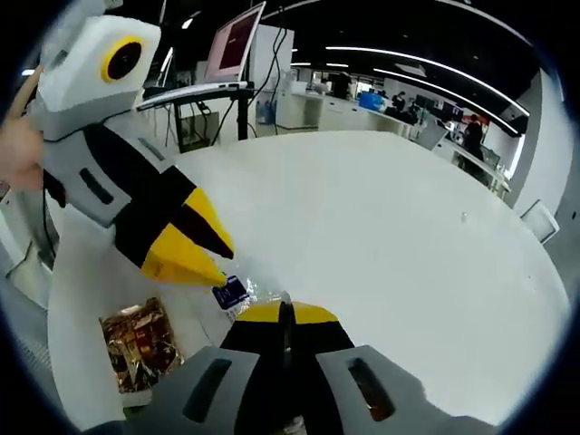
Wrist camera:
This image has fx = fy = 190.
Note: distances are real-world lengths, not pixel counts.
- From the point at (x=236, y=79), how far is the point at (x=362, y=302)?
- 48.5cm.
- How much distance lies between the point at (x=295, y=178) and the point at (x=280, y=276), point to point?
- 16.3cm.
- Report the depth value at the point at (x=245, y=293).
- 12.9cm.
- I'd like to know the distance between the point at (x=245, y=293) and the point at (x=412, y=323).
- 13.4cm.
- Which one is farther, camera-wise: the point at (x=236, y=79) or the point at (x=280, y=276)?
- The point at (x=236, y=79).
